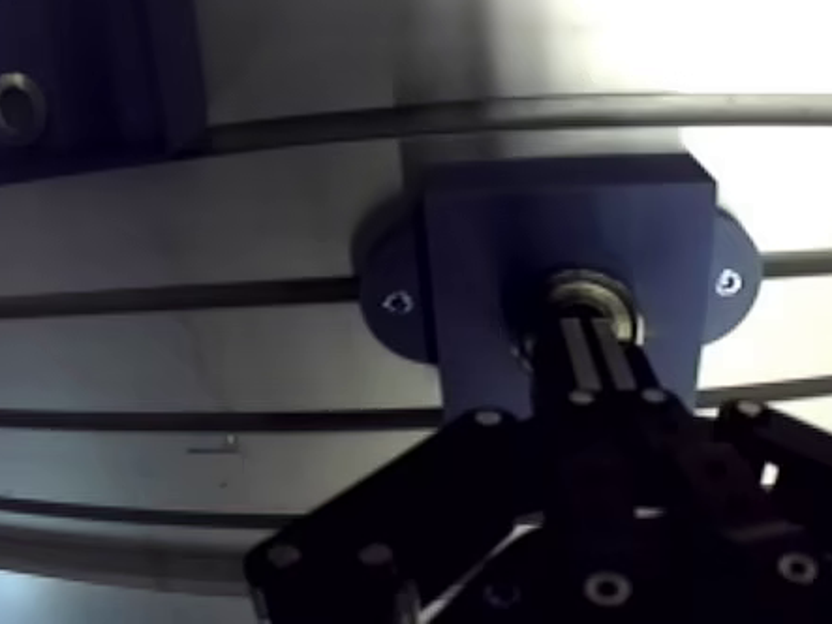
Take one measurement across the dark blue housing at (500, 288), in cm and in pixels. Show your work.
Physical size ≈ 11.7 cm
Opposite edges: (360, 299), (758, 268)
Apparent size = sqrt((758 - 360)^2 + (299 - 268)^2) = 399 px
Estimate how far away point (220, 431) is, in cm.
24.3
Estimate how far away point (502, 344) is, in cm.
19.2
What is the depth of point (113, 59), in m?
0.156
